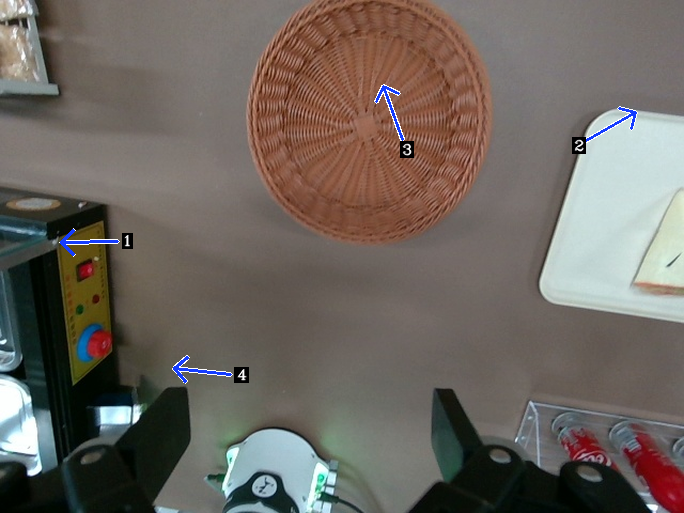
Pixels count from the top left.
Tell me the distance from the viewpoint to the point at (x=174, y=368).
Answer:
About 0.713 meters
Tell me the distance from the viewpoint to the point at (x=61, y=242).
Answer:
About 0.538 meters
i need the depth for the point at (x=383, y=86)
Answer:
About 0.520 meters
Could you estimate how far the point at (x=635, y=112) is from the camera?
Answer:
About 0.506 meters
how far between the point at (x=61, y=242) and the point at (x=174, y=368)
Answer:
About 0.284 meters
